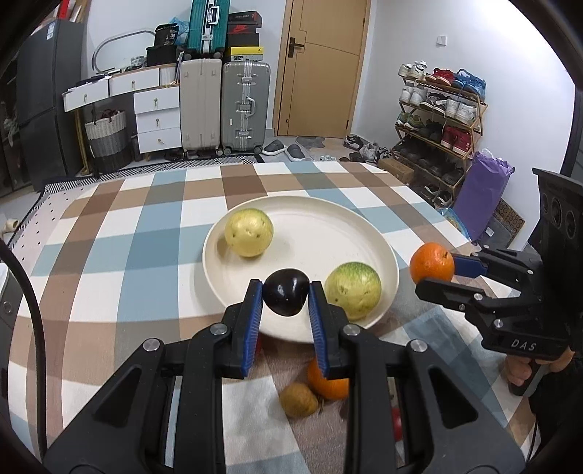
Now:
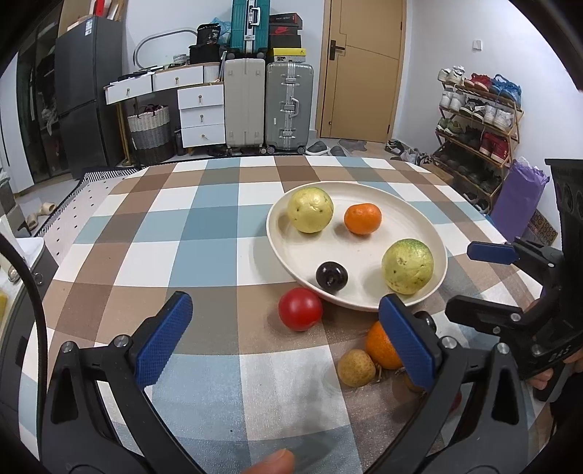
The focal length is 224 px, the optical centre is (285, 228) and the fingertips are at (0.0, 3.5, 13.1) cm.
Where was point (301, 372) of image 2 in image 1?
[245, 403]
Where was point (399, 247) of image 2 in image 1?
[341, 273]
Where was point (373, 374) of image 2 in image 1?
[314, 407]
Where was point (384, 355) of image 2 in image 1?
[324, 387]
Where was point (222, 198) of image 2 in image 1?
[165, 220]
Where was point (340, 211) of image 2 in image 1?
[284, 227]
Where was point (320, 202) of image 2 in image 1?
[257, 226]
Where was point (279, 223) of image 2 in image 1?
[218, 247]
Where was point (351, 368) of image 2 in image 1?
[292, 401]
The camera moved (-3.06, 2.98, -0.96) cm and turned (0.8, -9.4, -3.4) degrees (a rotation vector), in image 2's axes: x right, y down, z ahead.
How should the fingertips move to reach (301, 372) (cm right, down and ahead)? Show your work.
Same point in image 1: (245, 403)
Lens distortion: too large to triangulate
Estimated depth ≈ 15.3 cm
Right of the camera ≈ 1.3 cm
Down from the camera ≈ 11.5 cm
From the fingertips = (right, down, depth) − fingertips = (1.3, 11.5, 15.3) − (0.0, 3.5, 13.1) = (1.3, 8.0, 2.2) cm
Between the fingers? no
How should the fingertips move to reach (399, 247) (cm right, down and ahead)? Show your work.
Same point in image 1: (341, 273)
Lens distortion: small
Without the rotation = (341, 273) rotated by (-0.8, 9.4, 3.4) degrees = (379, 283)
Shift in y = 283 − 247 = 36 px
Pixels from centre = 283 − 228 = 55 px
Depth = (focal length × move down − pixels from centre × move ahead) / shift = (224 × 2.98 − 55 × (-0.96)) / 36 = (667.52 − (-52.8)) / 36 = 720.32 / 36 = 20.0 cm
Right of the camera ≈ 11.3 cm
Down from the camera ≈ 1.8 cm
From the fingertips = (right, down, depth) − fingertips = (11.3, 1.8, 20.0) − (0.0, 3.5, 13.1) = (11.3, -1.7, 6.9) cm
Between the fingers? no
